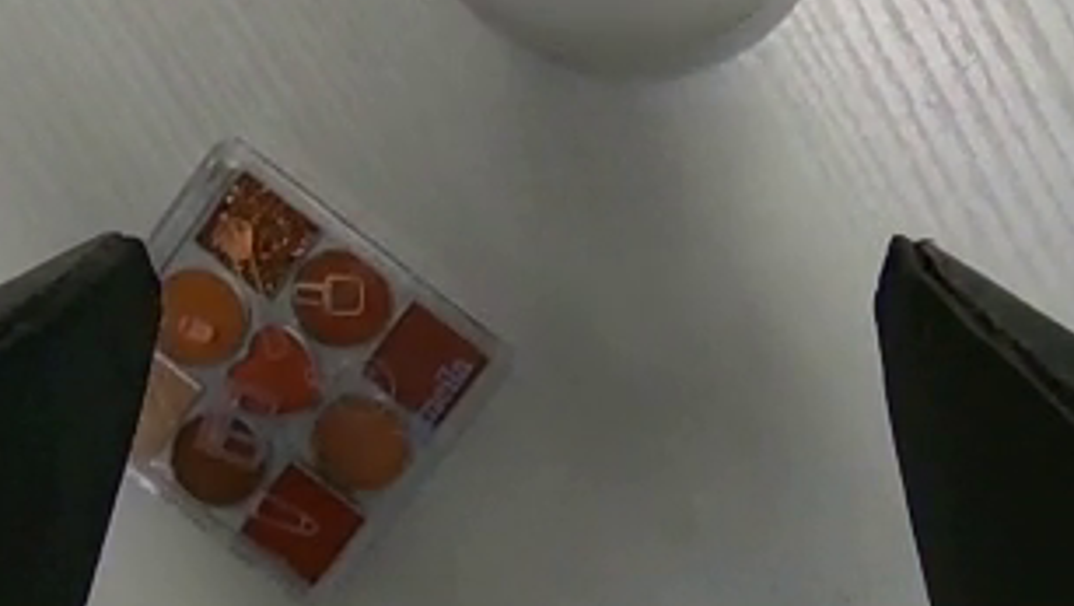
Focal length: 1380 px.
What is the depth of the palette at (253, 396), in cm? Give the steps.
True span: about 6.8 cm
Edge pixels: (171, 503), (373, 243)
Apparent span = sqrt((373 - 171)^2 + (503 - 243)^2) = 329 px
Distance from the camera = focal length * true span / apparent span = 1380 * 6.8 / 329 = 28.5 cm
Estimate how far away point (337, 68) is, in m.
0.267
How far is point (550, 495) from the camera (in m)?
0.271
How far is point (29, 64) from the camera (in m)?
0.272
